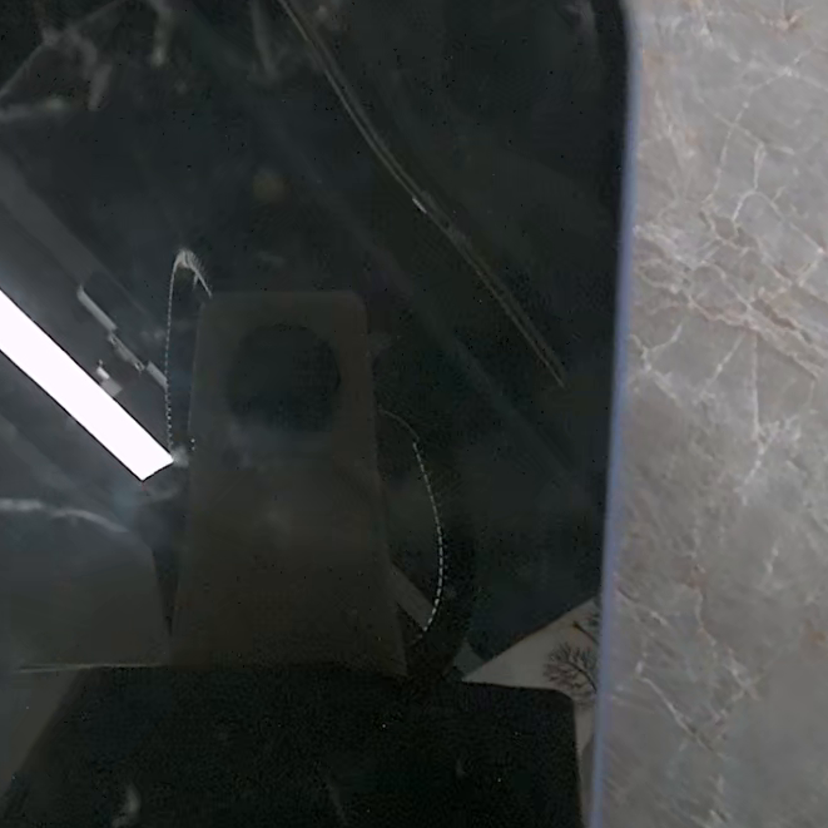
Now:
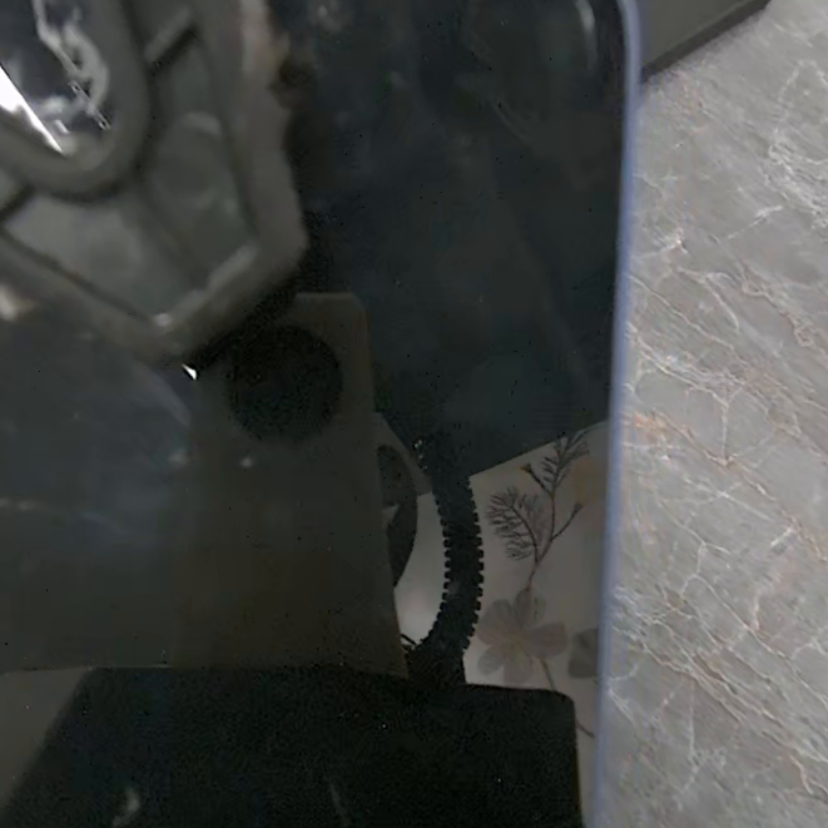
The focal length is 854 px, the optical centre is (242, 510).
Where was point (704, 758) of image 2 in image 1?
[773, 432]
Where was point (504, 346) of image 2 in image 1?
moved
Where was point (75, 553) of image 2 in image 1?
moved
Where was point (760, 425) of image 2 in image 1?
out of view
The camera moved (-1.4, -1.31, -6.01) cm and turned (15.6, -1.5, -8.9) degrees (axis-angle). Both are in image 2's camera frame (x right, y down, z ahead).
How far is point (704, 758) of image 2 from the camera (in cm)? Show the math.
In image 1: (773, 432)
Lens distortion: small, but non-square pixels can throw off triangulation
Depth ≈ 21.7 cm
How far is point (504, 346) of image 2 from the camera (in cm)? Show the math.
In image 1: it moved, so can't triangulate
Depth ≈ 8.2 cm
